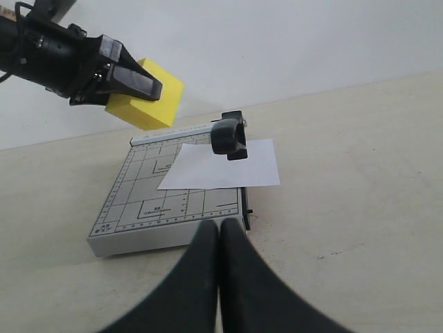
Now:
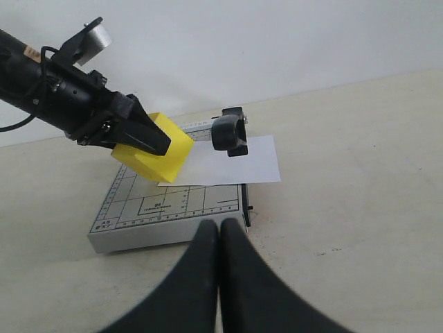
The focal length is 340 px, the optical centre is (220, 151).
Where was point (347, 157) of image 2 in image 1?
[346, 160]
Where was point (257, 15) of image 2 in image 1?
[256, 19]
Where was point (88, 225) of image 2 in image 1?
[88, 229]
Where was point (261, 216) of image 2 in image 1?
[260, 219]
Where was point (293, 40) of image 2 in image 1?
[292, 44]
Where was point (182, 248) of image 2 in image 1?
[181, 251]
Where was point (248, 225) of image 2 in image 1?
[248, 228]
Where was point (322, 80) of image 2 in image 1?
[321, 84]
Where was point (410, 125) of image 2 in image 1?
[409, 129]
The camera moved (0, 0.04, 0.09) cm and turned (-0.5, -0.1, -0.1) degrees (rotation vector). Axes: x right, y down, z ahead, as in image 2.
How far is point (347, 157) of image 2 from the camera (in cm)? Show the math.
Same point in image 1: (346, 160)
Lens distortion: small
Without the rotation = (346, 160) rotated by (0.5, 0.1, 0.1) degrees = (347, 157)
Disparity in x = 347 − 347 = 0 px, too small to triangulate
Depth ≈ 46.5 cm
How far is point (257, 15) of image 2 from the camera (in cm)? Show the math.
Same point in image 1: (256, 19)
Lens distortion: small
Without the rotation = (256, 19) rotated by (0.5, 0.1, 0.1) degrees = (257, 16)
Disparity in y = 16 − 15 = 1 px, too small to triangulate
Depth ≈ 59.2 cm
